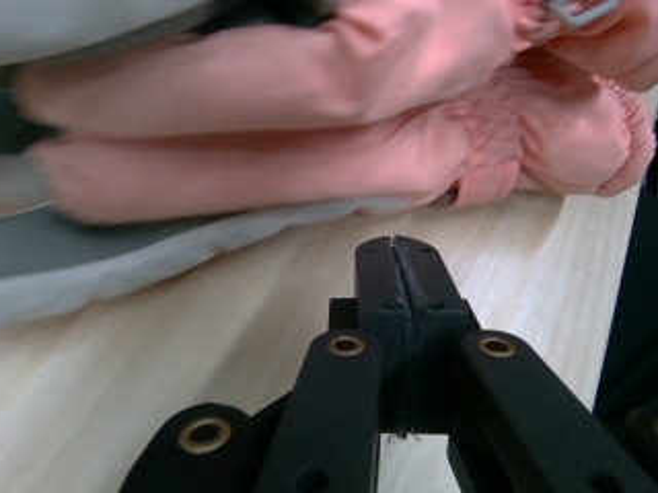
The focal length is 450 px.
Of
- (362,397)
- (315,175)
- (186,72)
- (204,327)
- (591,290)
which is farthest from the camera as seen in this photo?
(591,290)

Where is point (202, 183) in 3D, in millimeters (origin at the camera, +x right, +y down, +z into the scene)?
(-28, -14, 102)

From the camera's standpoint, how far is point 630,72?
0.351 feet

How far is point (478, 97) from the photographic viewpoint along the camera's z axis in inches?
4.87

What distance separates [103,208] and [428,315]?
2.92 inches

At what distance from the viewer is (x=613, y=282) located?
0.155m

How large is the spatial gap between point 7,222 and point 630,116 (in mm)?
167

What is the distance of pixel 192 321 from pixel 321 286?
3.9 centimetres

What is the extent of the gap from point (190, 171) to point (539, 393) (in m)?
0.081

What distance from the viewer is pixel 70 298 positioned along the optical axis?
0.108 m

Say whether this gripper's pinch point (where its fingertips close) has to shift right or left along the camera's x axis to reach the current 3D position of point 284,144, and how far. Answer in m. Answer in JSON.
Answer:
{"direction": "left", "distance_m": 0.026}

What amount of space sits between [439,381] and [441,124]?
70 mm

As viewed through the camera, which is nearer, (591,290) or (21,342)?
(21,342)

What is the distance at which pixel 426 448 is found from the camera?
125mm

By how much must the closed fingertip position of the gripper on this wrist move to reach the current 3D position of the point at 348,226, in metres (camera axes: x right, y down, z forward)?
(-0.009, -0.014, 0.037)

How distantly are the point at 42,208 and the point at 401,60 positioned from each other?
0.091 meters

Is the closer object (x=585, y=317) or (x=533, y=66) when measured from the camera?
(x=533, y=66)

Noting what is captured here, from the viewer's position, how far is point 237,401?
124 millimetres

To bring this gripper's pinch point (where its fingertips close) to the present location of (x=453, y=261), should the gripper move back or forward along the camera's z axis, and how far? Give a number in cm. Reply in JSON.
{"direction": "forward", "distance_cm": 3.7}

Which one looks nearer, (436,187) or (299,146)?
(299,146)

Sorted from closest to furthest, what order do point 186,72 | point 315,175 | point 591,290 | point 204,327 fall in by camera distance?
point 186,72 < point 315,175 < point 204,327 < point 591,290

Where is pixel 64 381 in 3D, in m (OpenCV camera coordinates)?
(-0.070, 0.036, 0.121)

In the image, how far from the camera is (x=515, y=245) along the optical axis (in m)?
0.156

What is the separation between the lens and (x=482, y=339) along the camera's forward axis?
0.240 feet

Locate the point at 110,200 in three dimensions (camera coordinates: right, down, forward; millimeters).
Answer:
(-48, -10, 100)

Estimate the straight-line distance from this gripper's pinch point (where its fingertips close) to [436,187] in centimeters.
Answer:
3.1

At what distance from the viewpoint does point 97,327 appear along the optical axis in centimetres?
12.8
